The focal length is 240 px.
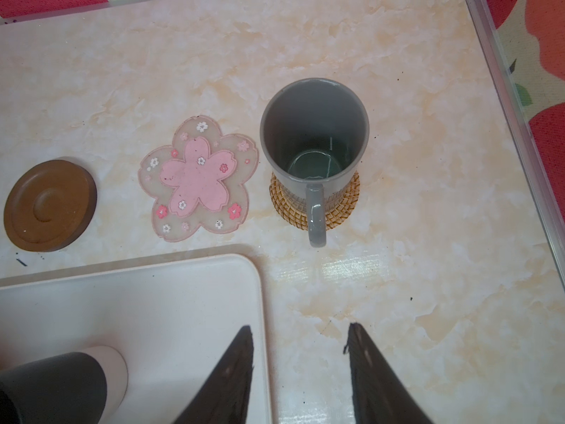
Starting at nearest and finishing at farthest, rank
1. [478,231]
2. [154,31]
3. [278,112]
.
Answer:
[278,112] < [478,231] < [154,31]

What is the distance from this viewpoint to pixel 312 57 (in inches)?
12.60

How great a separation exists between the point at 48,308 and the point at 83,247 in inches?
2.77

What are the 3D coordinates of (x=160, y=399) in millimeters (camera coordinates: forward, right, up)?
(262, -125, -180)

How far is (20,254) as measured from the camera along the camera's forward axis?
0.319m

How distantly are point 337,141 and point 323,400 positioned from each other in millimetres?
244

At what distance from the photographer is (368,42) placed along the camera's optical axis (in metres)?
0.313

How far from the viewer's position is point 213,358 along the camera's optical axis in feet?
0.860

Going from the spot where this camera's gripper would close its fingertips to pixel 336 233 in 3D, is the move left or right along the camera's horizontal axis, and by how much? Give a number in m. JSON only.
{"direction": "right", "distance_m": 0.057}

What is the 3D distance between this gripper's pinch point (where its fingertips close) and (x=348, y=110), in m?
0.160

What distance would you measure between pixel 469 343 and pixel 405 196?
153 millimetres

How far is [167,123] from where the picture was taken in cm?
32.9

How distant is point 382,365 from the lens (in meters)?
0.070

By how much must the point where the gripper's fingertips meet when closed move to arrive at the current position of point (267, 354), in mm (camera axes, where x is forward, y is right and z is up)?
(161, -21, -93)

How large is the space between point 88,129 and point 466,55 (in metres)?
0.520

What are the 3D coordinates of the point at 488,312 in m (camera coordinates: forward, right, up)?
(0.234, 0.214, -0.097)

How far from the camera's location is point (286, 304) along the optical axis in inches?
10.38

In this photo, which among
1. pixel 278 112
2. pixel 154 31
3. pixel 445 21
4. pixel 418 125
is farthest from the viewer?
pixel 154 31

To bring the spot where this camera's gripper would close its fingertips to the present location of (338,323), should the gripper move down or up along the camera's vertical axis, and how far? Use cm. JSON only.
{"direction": "down", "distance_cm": 6.4}

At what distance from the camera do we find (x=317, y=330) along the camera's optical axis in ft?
0.835

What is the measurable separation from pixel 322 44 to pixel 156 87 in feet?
0.793

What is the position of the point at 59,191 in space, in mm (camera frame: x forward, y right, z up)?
(320, -279, 25)

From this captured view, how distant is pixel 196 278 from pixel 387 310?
213mm

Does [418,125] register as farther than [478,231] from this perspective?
Yes

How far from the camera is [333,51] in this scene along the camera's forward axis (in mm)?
318

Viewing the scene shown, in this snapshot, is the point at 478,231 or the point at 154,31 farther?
the point at 154,31
